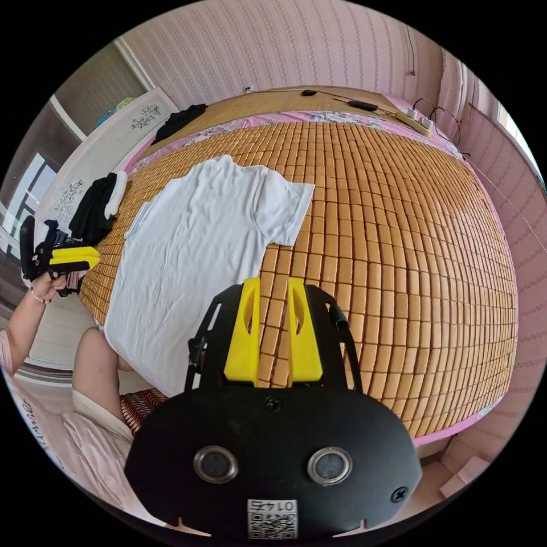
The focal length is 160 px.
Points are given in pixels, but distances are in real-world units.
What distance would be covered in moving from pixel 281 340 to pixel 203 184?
17.49 inches

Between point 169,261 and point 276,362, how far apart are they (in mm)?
309

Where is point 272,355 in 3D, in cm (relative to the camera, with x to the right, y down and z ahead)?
(-0.4, 10.9, 22.0)

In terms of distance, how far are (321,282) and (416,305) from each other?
0.533 ft

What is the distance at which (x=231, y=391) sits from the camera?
0.156ft

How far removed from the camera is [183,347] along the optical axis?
251 millimetres

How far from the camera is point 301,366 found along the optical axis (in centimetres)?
6.1

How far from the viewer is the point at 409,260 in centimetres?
21.4

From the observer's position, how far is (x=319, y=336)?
0.073 meters

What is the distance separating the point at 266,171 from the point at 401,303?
389mm

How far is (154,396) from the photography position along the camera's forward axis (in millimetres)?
379

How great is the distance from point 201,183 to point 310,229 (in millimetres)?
352

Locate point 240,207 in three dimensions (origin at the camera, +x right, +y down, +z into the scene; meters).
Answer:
(-0.075, -0.156, 0.318)

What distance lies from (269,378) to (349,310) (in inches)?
6.03

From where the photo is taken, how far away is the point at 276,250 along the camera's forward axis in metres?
0.270

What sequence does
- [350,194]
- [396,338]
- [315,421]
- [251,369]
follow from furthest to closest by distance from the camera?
[350,194], [396,338], [251,369], [315,421]

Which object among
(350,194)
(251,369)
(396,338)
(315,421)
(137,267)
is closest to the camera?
(315,421)

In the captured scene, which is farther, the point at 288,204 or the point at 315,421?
the point at 288,204

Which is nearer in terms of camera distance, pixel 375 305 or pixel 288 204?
pixel 375 305

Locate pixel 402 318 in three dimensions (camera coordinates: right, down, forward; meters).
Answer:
(0.193, 0.057, 0.193)

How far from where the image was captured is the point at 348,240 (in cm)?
24.9

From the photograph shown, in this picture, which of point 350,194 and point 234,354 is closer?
point 234,354

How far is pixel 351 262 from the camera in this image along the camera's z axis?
0.777ft
